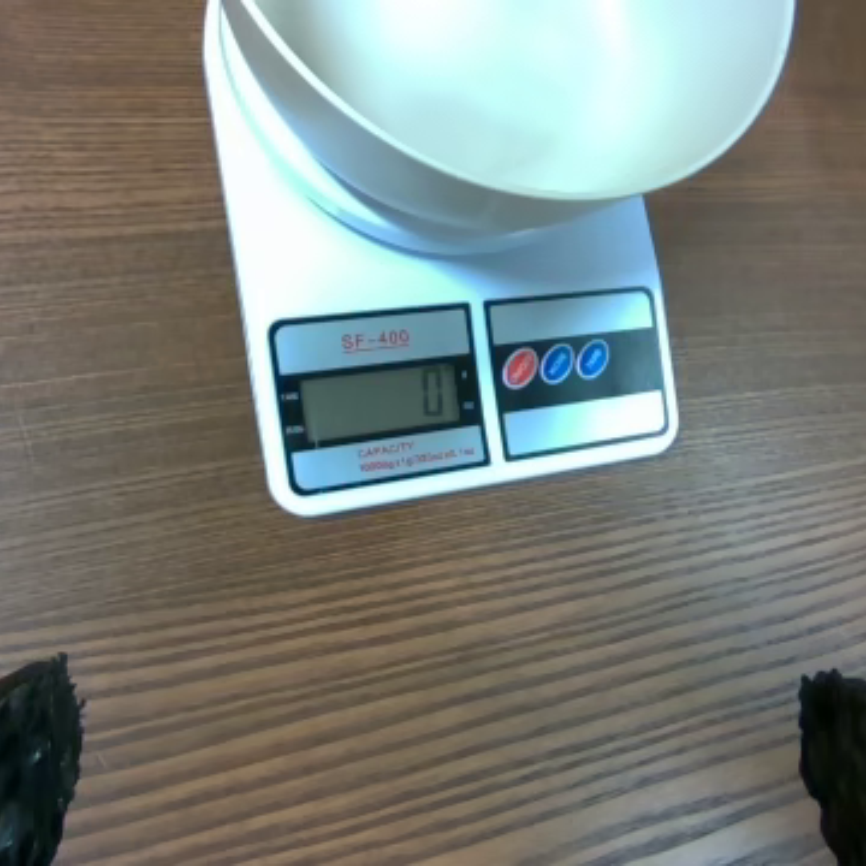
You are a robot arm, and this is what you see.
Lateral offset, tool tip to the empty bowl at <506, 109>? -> 1.6 cm right
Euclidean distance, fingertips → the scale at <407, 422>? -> 16.6 cm
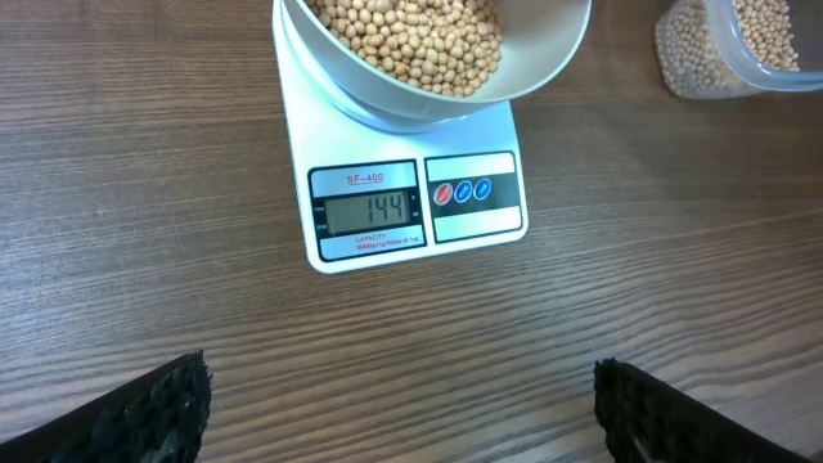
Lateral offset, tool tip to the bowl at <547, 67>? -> 6.9 cm right
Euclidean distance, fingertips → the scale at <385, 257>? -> 16.3 cm
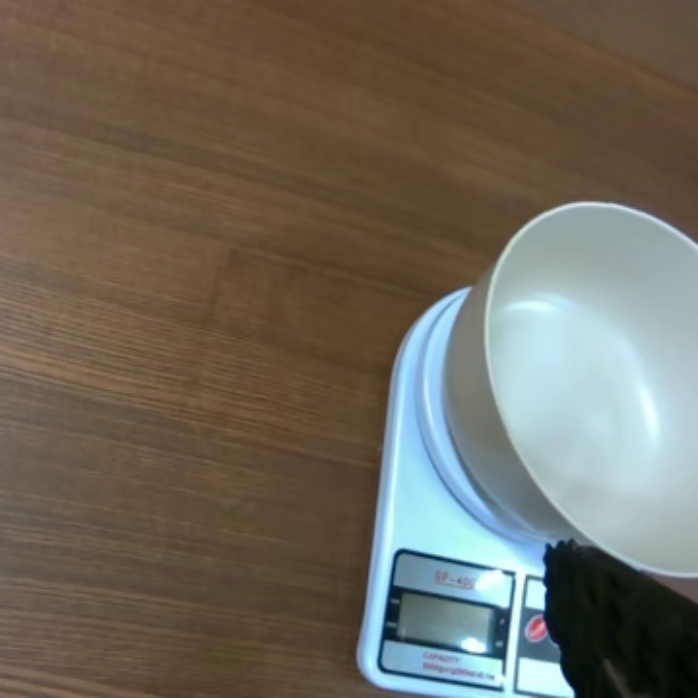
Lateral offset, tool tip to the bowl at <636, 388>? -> 20.0 cm right
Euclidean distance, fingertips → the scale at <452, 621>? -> 23.9 cm
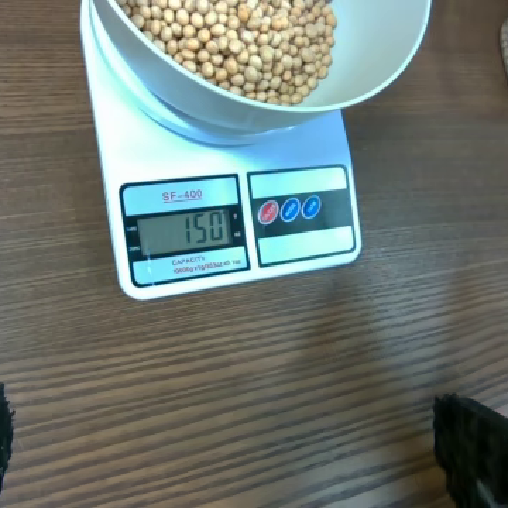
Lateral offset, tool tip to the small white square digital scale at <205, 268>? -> 1.6 cm left
